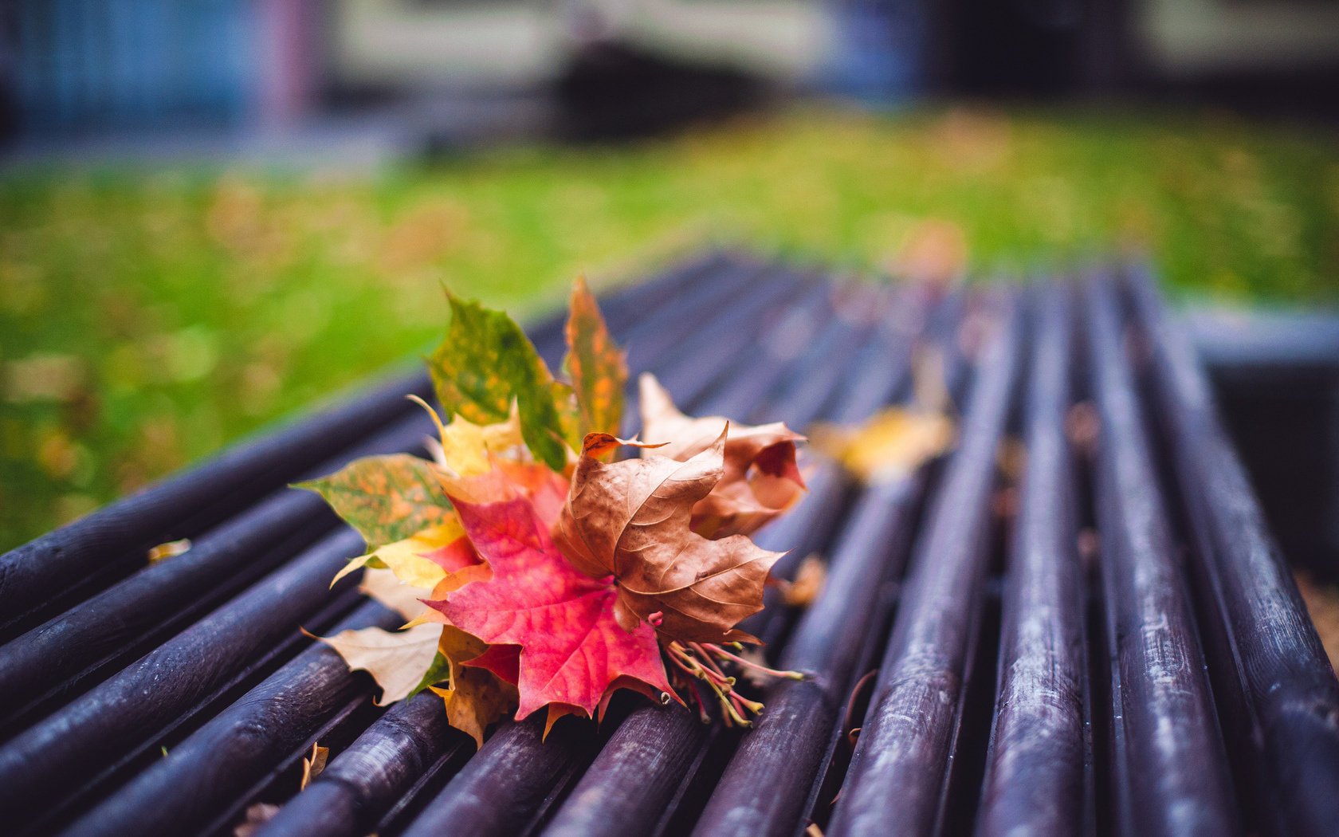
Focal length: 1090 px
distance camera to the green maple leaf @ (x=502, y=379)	19.7 inches
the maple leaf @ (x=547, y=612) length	4.6 inches
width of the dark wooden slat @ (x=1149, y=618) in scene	1.4 inches
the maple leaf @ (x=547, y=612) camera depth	17.8 inches
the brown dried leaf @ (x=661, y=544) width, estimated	4.0 inches
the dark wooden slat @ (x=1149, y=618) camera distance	19.4 inches
